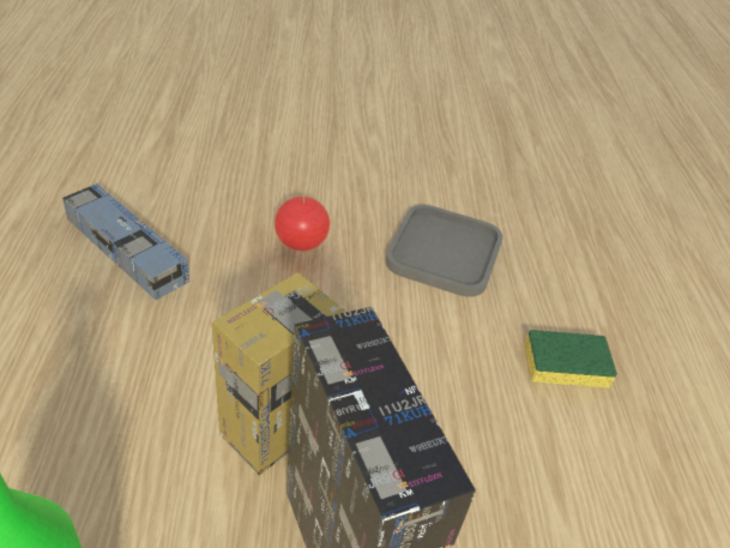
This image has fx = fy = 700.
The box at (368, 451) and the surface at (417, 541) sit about 64 mm from each other.
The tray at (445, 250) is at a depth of 916 mm.
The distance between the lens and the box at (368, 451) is 418 mm.
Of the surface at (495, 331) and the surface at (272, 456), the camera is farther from the surface at (495, 331).
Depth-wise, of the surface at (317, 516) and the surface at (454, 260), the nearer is the surface at (317, 516).
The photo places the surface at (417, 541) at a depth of 424 mm.
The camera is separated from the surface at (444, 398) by 742 mm.
